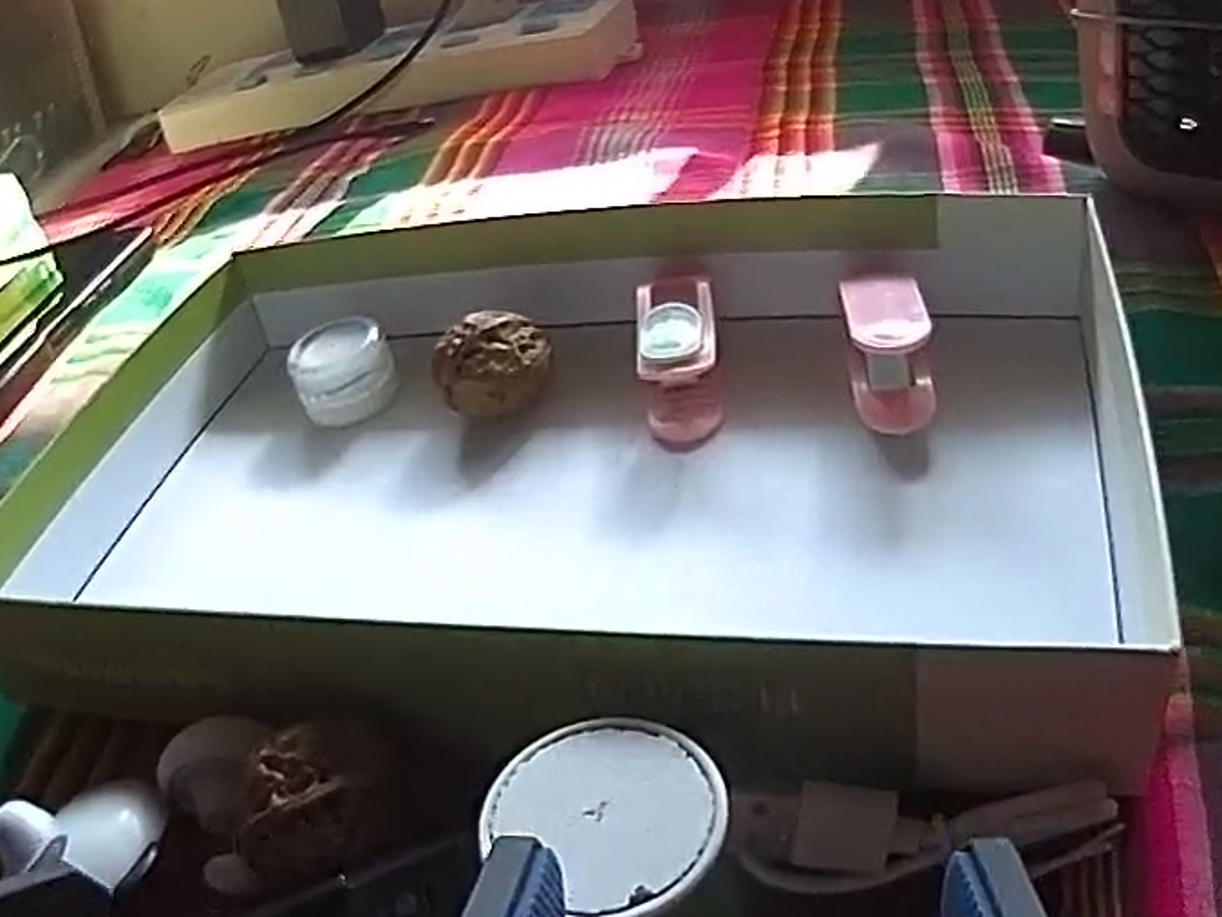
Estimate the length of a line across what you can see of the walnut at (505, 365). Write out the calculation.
True size ≈ 2.8 cm
Endpoints: (431, 365), (550, 365)
Size in pixels = 550 − 431 = 119 px
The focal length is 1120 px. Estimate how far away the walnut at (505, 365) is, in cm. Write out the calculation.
Depth = focal length × true size / size in pixels = 1120 × 2.8 / 119 = 26.4 cm
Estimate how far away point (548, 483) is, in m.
0.25
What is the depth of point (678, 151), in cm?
37.5
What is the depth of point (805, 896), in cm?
16.7
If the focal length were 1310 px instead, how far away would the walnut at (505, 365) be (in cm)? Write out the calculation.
Depth = focal length × true size / size in pixels = 1310 × 2.8 / 119 = 30.8 cm
